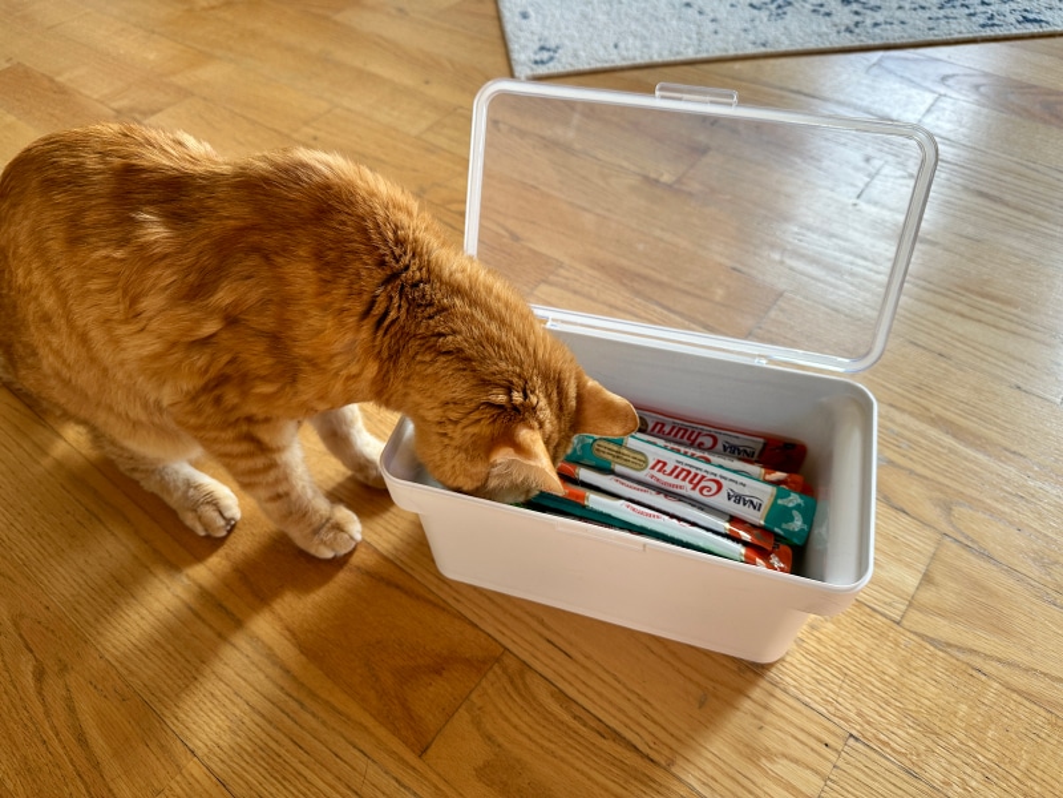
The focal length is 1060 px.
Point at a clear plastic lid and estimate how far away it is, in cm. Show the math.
Pixel: (696, 220)
Edges: (469, 180), (908, 252)
Span in the image = sqrt((908 - 469)^2 + (252 - 180)^2) = 445 px
Real span: about 28.9 cm
Depth = focal length * real span / span in the image = 1060 * 28.9 / 445 = 68.8 cm
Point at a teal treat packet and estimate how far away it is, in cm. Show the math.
Pixel: (699, 483)
Edges: (574, 440), (811, 520)
Span in the image = sqrt((811 - 574)^2 + (520 - 440)^2) = 250 px
Real span: about 12.9 cm
Depth = focal length * real span / span in the image = 1060 * 12.9 / 250 = 54.7 cm
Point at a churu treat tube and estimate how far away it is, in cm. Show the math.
Pixel: (659, 526)
Edges: (534, 496), (792, 565)
Span in the image = sqrt((792 - 534)^2 + (565 - 496)^2) = 267 px
Real span: about 13.1 cm
Depth = focal length * real span / span in the image = 1060 * 13.1 / 267 = 52.0 cm
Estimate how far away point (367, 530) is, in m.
0.59
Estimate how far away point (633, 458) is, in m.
0.56
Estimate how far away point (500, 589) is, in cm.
55.9
